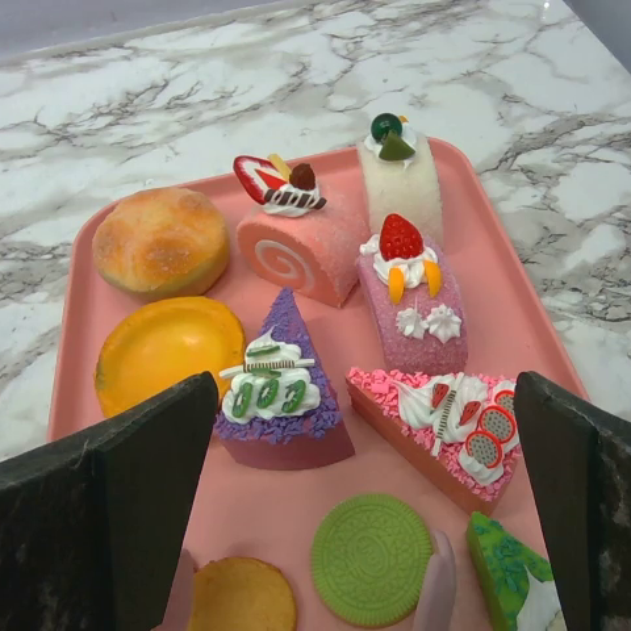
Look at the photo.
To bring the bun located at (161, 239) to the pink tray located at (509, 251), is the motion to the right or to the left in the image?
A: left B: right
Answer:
B
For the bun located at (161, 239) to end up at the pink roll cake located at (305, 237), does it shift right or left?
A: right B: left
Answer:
A
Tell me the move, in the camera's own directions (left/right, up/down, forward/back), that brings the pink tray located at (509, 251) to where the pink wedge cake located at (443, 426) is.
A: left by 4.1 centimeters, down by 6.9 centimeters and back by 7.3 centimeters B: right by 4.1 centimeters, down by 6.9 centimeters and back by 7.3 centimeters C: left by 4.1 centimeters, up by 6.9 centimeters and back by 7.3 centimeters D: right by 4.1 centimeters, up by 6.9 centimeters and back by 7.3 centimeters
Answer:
A
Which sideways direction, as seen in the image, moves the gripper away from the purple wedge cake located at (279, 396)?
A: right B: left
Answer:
A
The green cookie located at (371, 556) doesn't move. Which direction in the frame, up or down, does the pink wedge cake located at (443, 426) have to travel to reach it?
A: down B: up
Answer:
A
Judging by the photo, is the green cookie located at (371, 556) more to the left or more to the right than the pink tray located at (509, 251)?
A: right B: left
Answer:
B
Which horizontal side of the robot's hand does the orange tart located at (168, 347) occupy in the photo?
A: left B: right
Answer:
A
